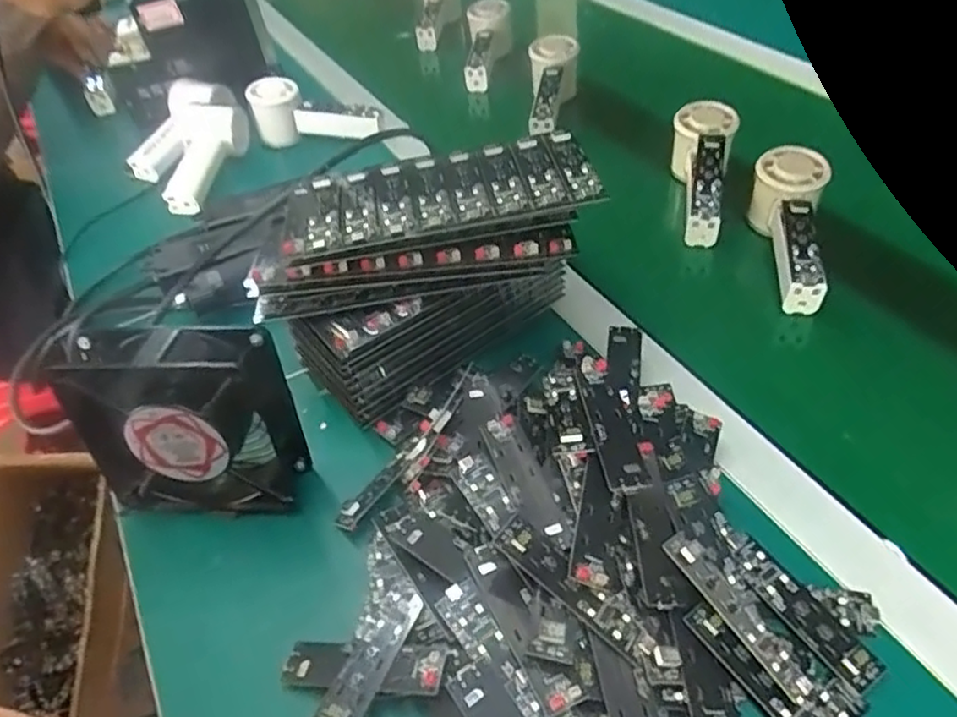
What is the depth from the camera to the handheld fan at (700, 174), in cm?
61.4
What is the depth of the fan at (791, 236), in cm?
55.2
